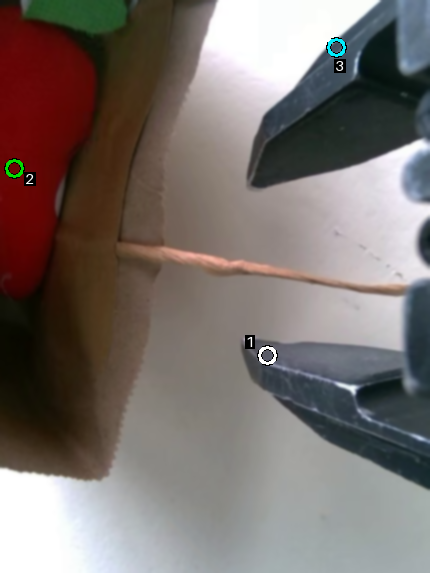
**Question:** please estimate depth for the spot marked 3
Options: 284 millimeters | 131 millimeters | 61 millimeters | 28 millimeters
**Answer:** 61 millimeters

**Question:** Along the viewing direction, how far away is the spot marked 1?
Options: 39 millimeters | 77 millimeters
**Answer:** 77 millimeters

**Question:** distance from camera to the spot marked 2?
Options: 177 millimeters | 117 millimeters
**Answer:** 117 millimeters

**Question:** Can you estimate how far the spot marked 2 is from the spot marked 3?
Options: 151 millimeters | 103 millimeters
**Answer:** 103 millimeters

